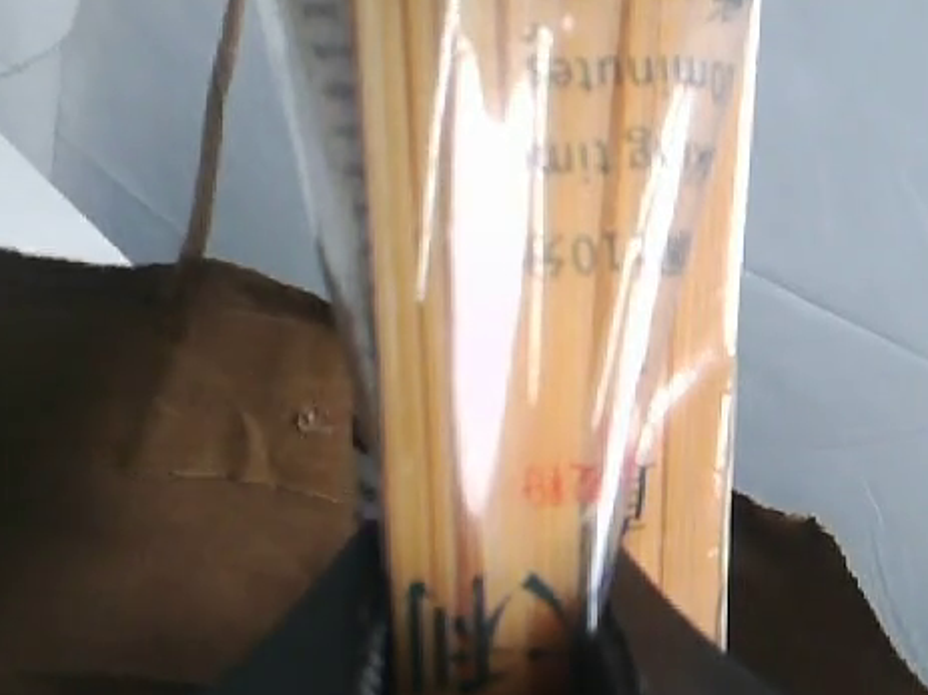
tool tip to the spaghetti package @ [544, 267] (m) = 0.05
